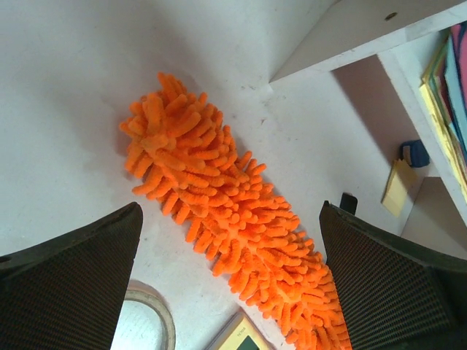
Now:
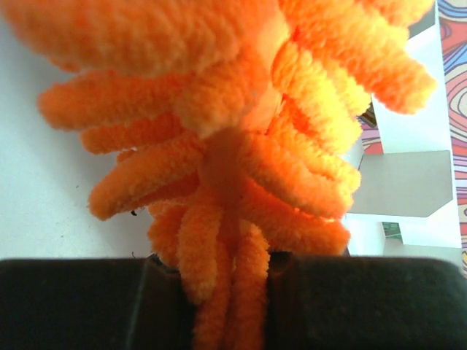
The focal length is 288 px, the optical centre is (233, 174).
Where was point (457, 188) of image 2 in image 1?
out of view
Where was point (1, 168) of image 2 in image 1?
[39, 159]
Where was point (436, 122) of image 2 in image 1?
out of view
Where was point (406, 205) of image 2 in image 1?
out of view
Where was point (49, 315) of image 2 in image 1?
on the gripper
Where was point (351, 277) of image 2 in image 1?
on the gripper
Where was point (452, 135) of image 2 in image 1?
out of view
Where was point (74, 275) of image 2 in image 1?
on the gripper
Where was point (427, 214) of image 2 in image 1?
out of view
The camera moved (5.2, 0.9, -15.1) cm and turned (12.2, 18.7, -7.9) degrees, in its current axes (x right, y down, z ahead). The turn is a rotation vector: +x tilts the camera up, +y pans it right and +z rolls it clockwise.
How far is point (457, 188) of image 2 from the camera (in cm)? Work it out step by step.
Match in image 1: out of view, so can't triangulate
Depth ≈ 73.5 cm
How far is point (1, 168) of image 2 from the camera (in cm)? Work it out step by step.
Match in image 1: (39, 159)
Lens distortion: small
With the camera's turn undone = (39, 159) rotated by (-12.2, -18.7, 7.9) degrees = (-143, 182)
Disparity in x = -143 - 1 = -144 px
Pixels from centre = -143 - 233 = -376 px
Depth = (focal length × move right - pixels from centre × move ahead) / disparity = (288 × 5.2 - (-376) × (-15.1)) / (-144) = (1497.6 - 5677.6) / (-144) = -4180 / (-144) = 29.0 cm
